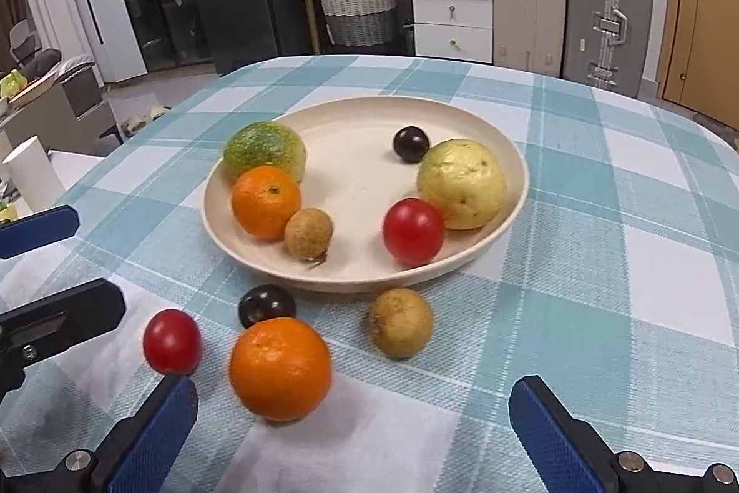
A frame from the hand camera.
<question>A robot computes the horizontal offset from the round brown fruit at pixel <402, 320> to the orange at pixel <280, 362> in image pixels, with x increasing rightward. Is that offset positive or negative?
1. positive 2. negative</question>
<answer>2. negative</answer>
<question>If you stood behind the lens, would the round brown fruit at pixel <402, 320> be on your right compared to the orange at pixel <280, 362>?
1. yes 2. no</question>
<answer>1. yes</answer>
